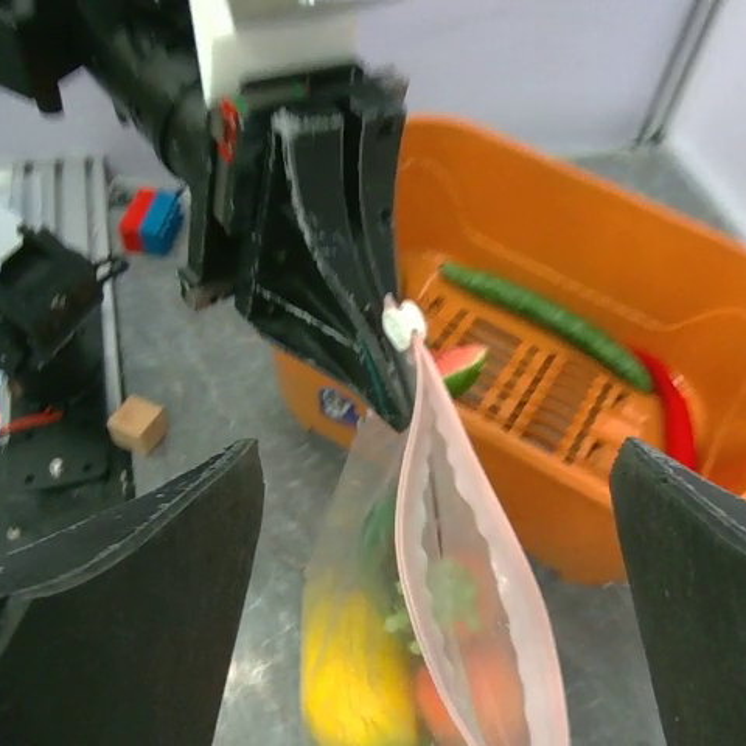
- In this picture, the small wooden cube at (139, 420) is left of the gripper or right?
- left
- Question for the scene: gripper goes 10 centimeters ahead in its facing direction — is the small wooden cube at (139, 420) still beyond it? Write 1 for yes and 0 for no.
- 1
